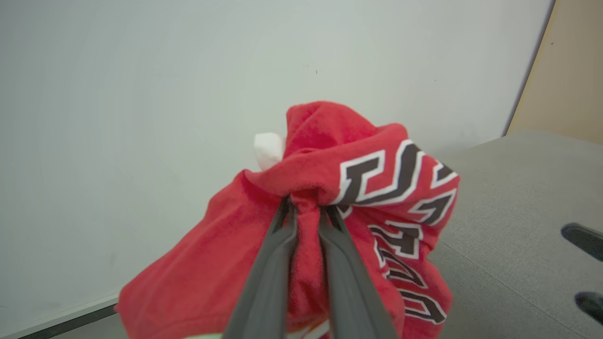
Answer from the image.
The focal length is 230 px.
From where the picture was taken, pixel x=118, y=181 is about 51.7 centimeters away.
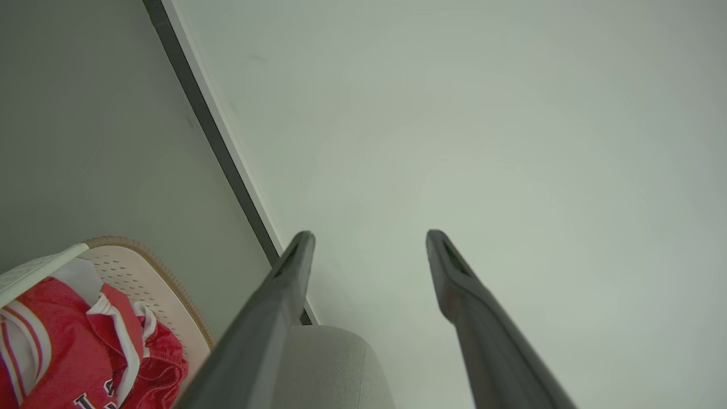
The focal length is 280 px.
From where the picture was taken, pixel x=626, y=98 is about 52.1 centimeters away.
